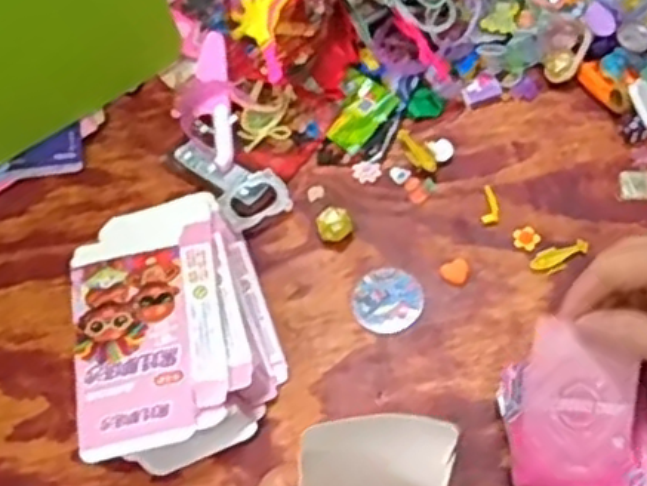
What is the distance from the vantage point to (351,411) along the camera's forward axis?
0.510m

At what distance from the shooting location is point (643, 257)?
0.399 m

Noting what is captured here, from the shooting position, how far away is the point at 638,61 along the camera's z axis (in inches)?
23.01

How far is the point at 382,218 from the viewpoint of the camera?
0.568 metres

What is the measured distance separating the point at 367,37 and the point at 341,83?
0.041 m

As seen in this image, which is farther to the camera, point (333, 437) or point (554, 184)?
point (554, 184)

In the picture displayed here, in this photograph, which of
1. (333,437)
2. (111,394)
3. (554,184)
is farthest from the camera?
(554,184)

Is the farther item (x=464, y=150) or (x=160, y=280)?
(x=464, y=150)

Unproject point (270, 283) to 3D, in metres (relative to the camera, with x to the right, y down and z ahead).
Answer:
(-0.032, 0.026, 0.557)

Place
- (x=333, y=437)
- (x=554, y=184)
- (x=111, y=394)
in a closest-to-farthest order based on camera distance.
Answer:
1. (x=333, y=437)
2. (x=111, y=394)
3. (x=554, y=184)

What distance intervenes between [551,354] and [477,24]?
0.875 ft

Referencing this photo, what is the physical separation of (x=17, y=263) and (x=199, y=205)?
0.421 feet

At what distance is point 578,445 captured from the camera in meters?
0.435

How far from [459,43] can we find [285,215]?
0.172 meters

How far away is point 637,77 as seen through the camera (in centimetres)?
58.4

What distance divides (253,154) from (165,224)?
91mm

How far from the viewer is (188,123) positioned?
1.994ft

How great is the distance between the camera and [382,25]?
620 millimetres

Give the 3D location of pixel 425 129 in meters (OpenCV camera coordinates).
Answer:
(0.070, -0.076, 0.596)

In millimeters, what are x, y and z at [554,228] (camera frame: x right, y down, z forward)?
(149, -9, 551)

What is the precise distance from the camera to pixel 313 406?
514 millimetres

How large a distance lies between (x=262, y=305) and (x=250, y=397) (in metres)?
0.063

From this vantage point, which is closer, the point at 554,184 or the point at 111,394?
the point at 111,394
